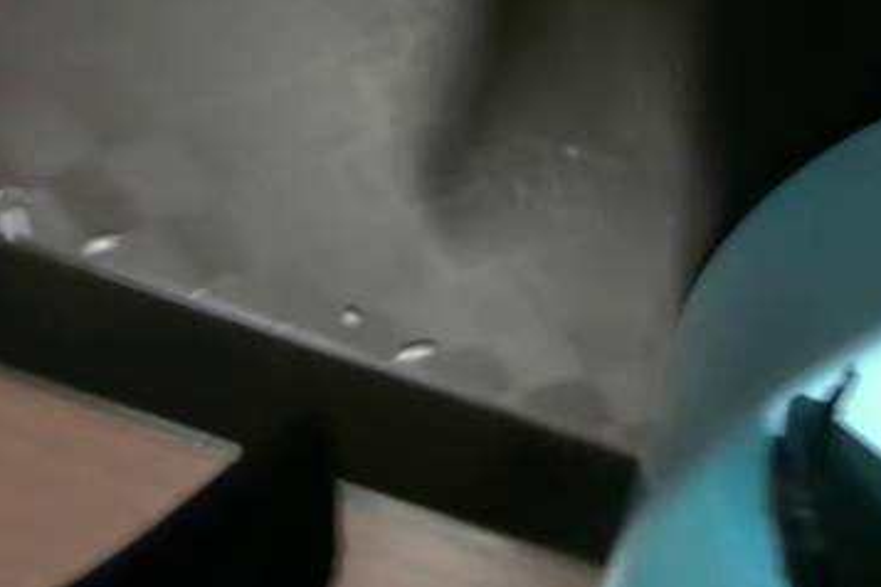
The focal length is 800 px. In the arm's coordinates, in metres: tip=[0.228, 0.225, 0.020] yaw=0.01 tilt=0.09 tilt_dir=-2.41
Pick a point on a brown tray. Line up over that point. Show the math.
Brown tray: pixel (132, 33)
Spot straight below the gripper: (553, 313)
Gap right in the picture ≈ -0.056 m
Gap up in the picture ≈ 0.043 m
Picture right, in the arm's axes = (cos(yaw), sin(yaw)) = (cos(0.01), sin(0.01)) = (1.000, 0.010)
Picture up, in the arm's axes = (-sin(yaw), cos(yaw)) = (-0.010, 1.000)
Move = gap right × picture right + gap up × picture up = -0.056 × (1.000, 0.010) + 0.043 × (-0.010, 1.000) = (-0.056, 0.042) m
Goal = tip + move = (0.228, 0.225) + (-0.056, 0.042) = (0.172, 0.267) m
Distance to move = √((-0.056)² + 0.042²) = 0.070 m
Lined up to begin with (within 0.02 m)? 0.070 ≥ 0.02, so no
